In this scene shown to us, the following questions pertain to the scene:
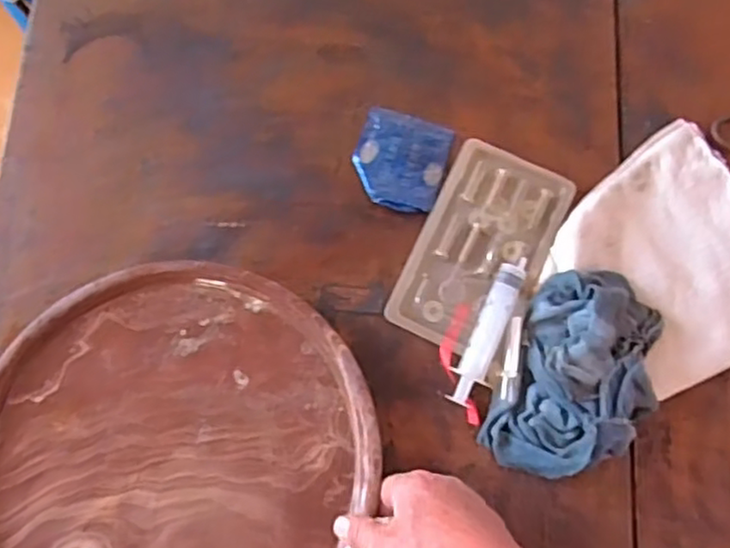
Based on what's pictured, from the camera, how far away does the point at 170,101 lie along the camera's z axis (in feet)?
1.963

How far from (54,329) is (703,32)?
0.632 metres

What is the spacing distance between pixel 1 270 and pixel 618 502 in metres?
0.531

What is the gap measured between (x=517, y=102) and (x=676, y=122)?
0.137 meters

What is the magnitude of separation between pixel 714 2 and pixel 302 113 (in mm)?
409

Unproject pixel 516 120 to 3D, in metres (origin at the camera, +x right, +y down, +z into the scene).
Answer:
(0.135, -0.137, 0.608)

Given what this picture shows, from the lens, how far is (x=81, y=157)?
586 millimetres

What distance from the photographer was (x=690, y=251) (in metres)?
0.574

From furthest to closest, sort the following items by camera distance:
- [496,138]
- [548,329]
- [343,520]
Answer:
[496,138] → [548,329] → [343,520]

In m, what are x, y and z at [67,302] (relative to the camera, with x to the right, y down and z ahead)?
(-0.233, 0.022, 0.526)

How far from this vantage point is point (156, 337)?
53.3cm

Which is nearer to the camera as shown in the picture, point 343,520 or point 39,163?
point 343,520

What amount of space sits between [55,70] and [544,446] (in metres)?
0.527

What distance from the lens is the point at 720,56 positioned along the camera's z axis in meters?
0.635

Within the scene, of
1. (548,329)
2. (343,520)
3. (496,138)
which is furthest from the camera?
(496,138)

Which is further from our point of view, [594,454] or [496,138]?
[496,138]

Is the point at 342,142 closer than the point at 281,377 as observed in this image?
No

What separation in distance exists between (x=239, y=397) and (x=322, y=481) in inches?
3.52

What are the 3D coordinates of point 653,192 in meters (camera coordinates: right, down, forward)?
(0.247, -0.070, 0.587)

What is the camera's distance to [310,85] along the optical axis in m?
0.611

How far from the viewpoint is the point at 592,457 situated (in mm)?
502

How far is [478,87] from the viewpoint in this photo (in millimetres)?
618

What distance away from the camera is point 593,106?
612mm
